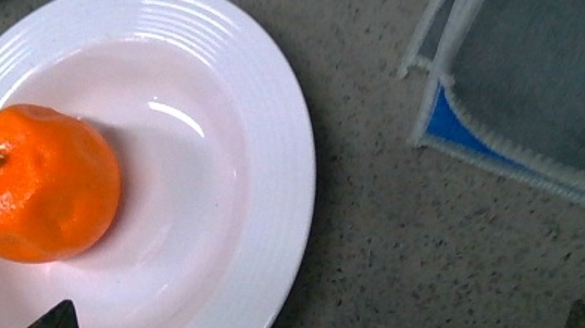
Would the NumPy slice img[:, :img.shape[1] // 2] include the part of the plate at 191,93? Return JSON.
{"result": "yes"}
In a horizontally flipped print of this photo, which half, left or right, should you tell a friend to check for the part of the plate at 191,93? Return JSON.
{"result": "right"}
